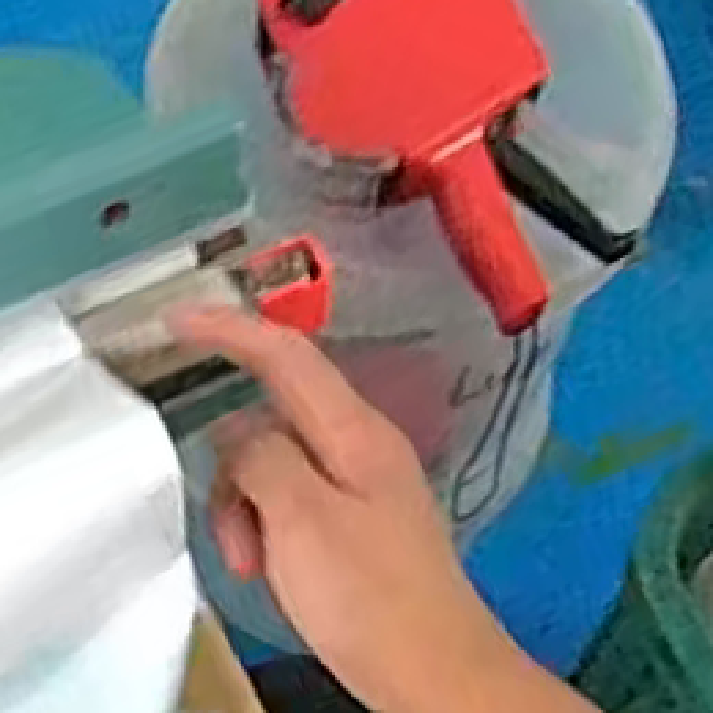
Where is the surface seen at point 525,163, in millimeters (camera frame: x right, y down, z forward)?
(78, -90, 754)

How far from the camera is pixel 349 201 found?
2.431 ft

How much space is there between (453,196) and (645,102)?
149 millimetres

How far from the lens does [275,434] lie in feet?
1.572

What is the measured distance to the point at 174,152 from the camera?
0.483 meters

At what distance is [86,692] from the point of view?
1.515ft

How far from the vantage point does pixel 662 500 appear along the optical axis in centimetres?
65.7

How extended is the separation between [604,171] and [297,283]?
0.827 ft

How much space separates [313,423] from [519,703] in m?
0.101

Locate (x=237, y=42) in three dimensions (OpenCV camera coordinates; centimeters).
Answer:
(-6.0, -15.6, 78.9)

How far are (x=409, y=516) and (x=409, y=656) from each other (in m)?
0.040

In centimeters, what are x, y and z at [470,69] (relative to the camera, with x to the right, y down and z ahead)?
(5.5, -14.0, 78.8)

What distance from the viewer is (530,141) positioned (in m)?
0.773

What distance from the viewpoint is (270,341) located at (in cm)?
49.2

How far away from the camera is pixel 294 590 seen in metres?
0.460

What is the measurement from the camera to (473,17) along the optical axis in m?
0.782
